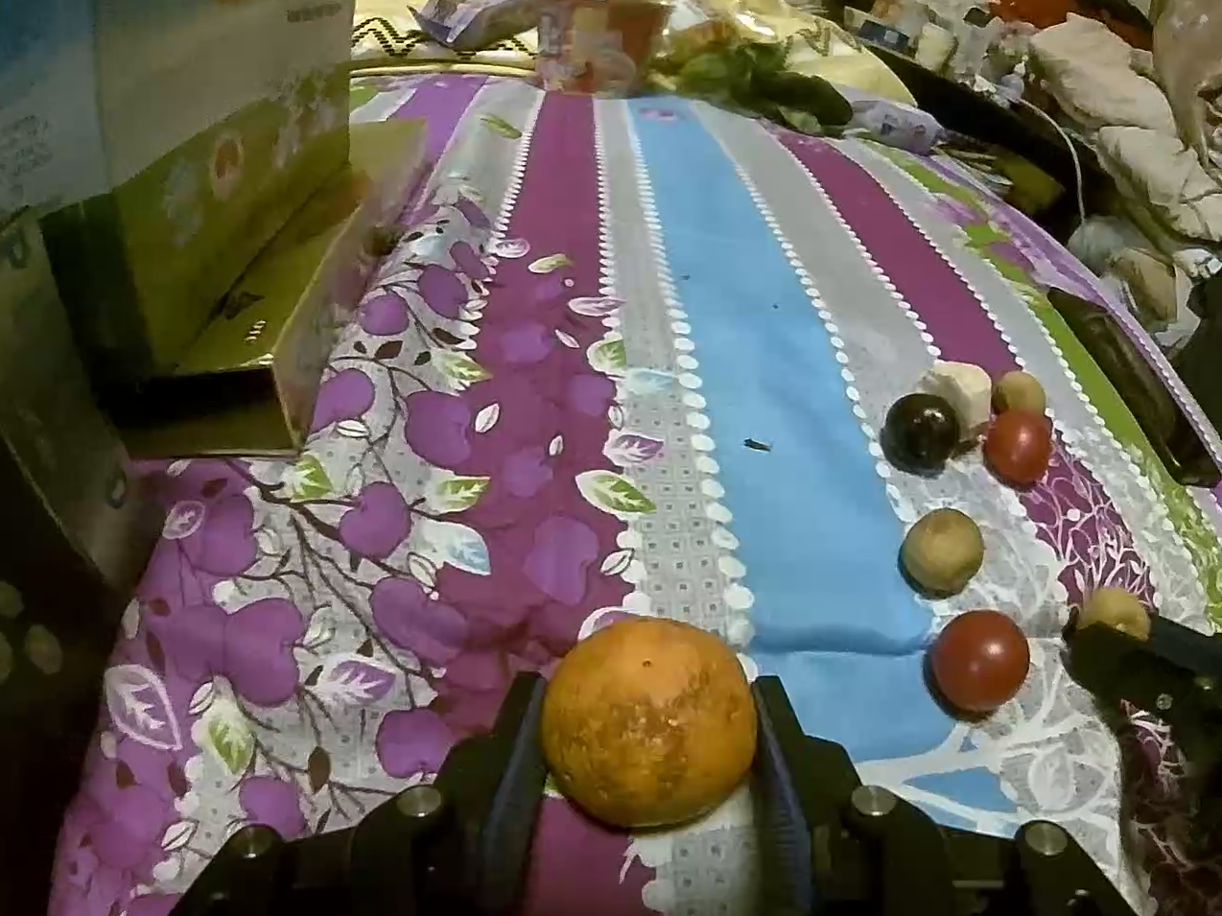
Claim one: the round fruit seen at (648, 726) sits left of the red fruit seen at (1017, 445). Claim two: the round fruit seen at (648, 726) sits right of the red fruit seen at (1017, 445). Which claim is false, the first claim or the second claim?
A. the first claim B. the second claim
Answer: B.
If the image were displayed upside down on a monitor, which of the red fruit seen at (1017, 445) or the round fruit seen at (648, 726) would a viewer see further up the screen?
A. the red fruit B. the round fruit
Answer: B.
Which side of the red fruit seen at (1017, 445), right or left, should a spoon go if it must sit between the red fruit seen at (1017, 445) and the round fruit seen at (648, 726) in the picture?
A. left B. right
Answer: A.
